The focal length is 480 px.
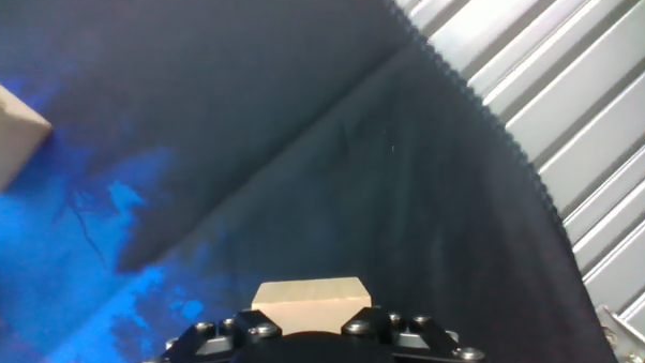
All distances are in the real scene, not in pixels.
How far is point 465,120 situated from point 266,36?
149 millimetres

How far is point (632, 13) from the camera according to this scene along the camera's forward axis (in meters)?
0.345

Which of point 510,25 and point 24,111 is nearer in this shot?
point 24,111

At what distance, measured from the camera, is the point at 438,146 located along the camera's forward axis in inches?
13.25

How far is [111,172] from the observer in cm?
32.5

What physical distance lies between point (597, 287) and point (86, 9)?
400mm

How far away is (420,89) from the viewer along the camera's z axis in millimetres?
335

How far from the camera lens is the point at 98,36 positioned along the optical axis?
323 millimetres

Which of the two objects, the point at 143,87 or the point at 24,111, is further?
the point at 143,87

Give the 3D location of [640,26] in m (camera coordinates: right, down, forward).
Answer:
(0.226, -0.110, 0.345)

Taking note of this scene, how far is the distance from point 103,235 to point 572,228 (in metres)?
0.324

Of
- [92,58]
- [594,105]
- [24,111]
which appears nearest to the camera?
[24,111]

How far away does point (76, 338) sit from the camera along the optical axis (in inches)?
12.84

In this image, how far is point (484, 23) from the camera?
0.339 m

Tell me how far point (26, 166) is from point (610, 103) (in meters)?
0.403

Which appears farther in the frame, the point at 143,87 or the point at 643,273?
the point at 643,273

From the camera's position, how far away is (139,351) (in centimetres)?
32.8

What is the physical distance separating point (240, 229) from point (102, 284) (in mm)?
99

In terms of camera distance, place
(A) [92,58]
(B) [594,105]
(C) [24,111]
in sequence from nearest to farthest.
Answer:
(C) [24,111]
(A) [92,58]
(B) [594,105]

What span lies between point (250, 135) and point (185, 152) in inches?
1.76

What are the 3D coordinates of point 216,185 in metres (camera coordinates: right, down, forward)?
(-0.072, 0.003, 0.329)

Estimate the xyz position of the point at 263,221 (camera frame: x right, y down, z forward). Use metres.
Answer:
(-0.041, 0.027, 0.331)

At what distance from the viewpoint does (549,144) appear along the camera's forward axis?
1.124 feet
